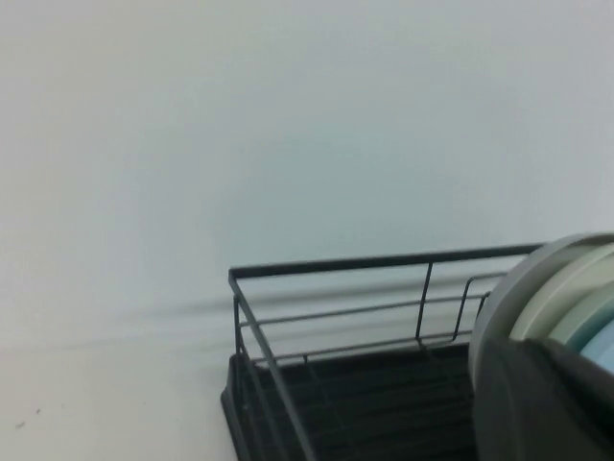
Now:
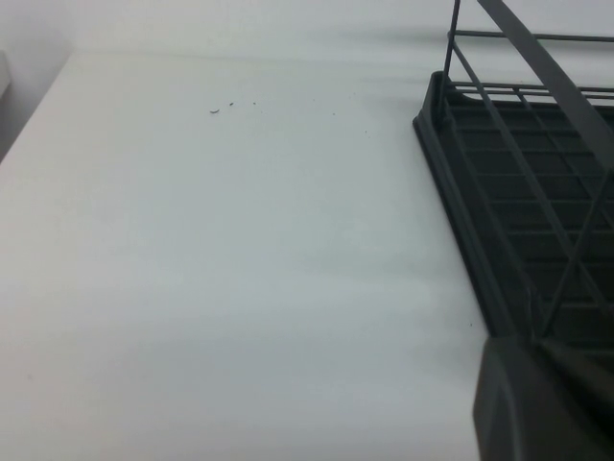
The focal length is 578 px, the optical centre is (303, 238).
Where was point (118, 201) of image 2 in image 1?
out of view
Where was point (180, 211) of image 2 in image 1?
out of view
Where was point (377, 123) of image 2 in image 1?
[187, 408]
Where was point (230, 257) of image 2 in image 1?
out of view
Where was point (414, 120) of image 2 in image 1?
[222, 396]
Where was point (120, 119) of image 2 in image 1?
out of view
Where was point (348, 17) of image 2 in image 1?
[154, 302]
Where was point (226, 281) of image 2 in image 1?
out of view
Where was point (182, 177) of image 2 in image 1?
out of view
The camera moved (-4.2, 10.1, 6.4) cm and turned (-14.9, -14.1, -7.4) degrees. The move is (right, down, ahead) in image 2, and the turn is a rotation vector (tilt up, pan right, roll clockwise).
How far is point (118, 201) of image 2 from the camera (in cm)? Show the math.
In image 1: out of view, so can't triangulate
Depth by eye ≈ 38.4 cm
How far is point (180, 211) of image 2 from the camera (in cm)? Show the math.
In image 1: out of view, so can't triangulate
Depth by eye ≈ 37.9 cm
